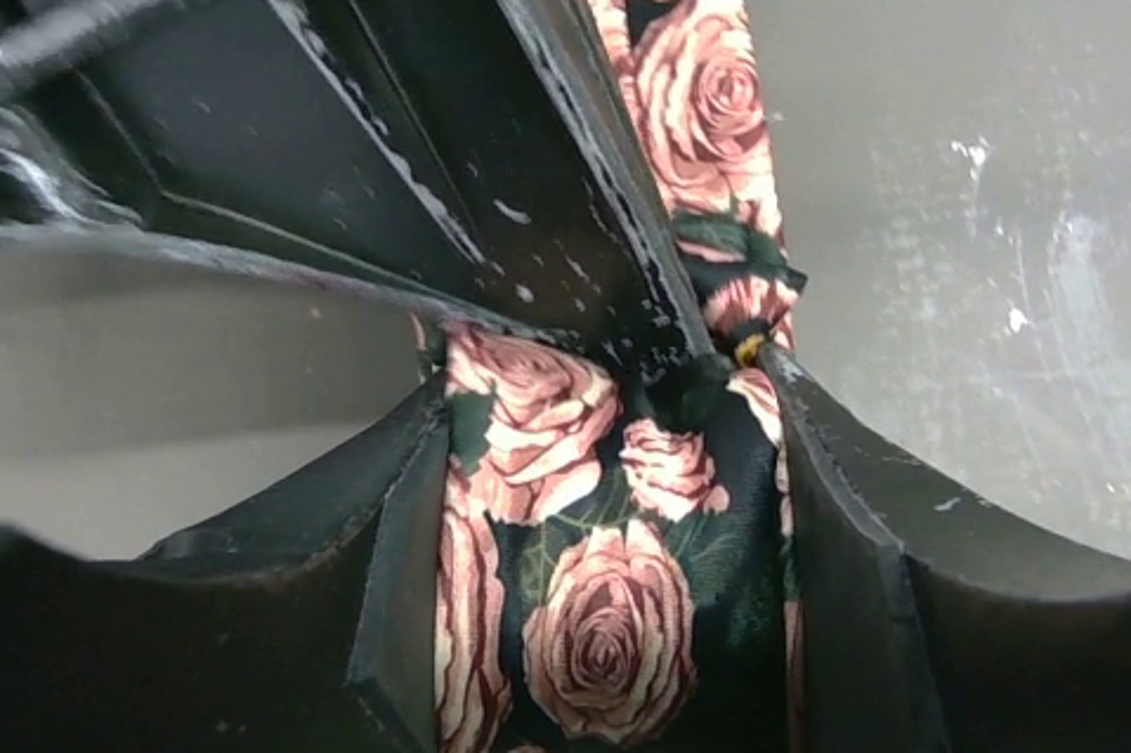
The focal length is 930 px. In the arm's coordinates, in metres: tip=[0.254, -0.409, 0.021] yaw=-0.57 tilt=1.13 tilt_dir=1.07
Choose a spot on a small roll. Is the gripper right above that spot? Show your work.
Small roll: pixel (608, 631)
Spot straight below the gripper: (624, 372)
Error right in the picture ~ 0.003 m
Error up in the picture ~ -0.035 m
Picture right, in the arm's axes = (cos(yaw), sin(yaw)) = (cos(-0.57), sin(-0.57)) = (0.842, -0.540)
Picture up, in the arm's axes = (-sin(yaw), cos(yaw)) = (0.540, 0.842)
Move = error right * picture right + error up * picture up = 0.003 * (0.842, -0.540) + (-0.035) * (0.540, 0.842) = (-0.016, -0.031) m
New position = tip + move = (0.254, -0.409) + (-0.016, -0.031) = (0.238, -0.440) m
Length of the move = sqrt((-0.016)**2 + (-0.031)**2) = 0.035 m
Lined up (within 0.02 m)? 0.035 >= 0.02, so no
